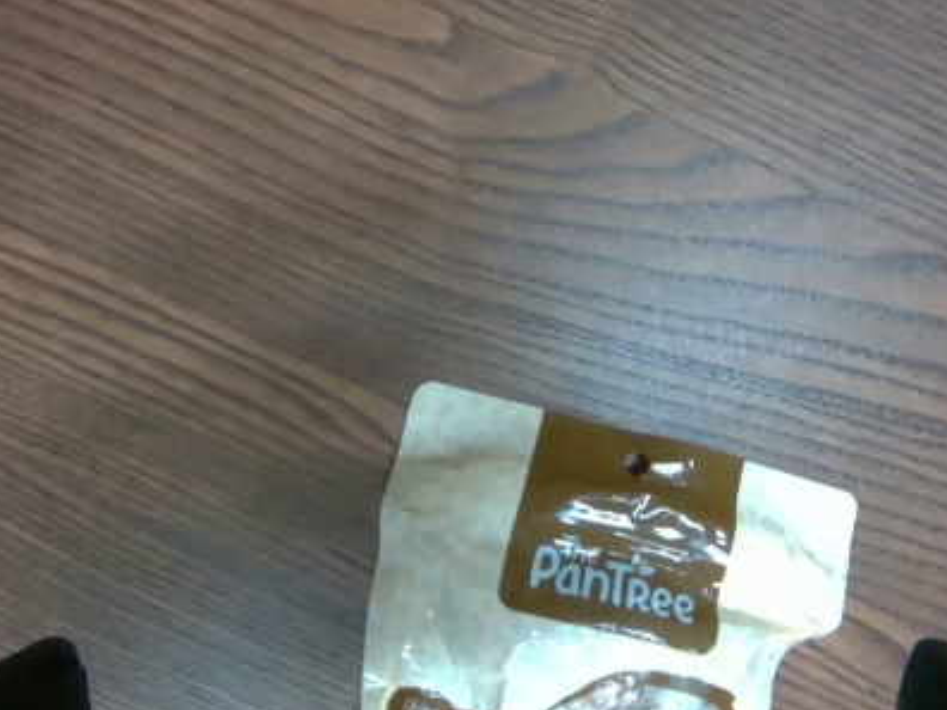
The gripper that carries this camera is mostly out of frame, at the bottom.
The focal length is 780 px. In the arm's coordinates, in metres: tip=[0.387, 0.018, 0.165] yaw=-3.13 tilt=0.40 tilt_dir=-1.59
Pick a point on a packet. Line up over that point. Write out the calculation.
Packet: pixel (613, 562)
Spot straight below the gripper: (470, 480)
Error right in the picture ≈ 0.046 m
Error up in the picture ≈ -0.025 m
Picture right, in the arm's axes = (cos(yaw), sin(yaw)) = (cos(-3.13), sin(-3.13)) = (-1.000, -0.012)
Picture up, in the arm's axes = (-sin(yaw), cos(yaw)) = (0.012, -1.000)
Move = error right × picture right + error up × picture up = 0.046 × (-1.000, -0.012) + (-0.025) × (0.012, -1.000) = (-0.046, 0.024) m
Goal = tip + move = (0.387, 0.018) + (-0.046, 0.024) = (0.341, 0.042) m
Distance to move = √((-0.046)² + 0.024²) = 0.052 m
Lined up already (within 0.02 m)? 0.052 ≥ 0.02, so no
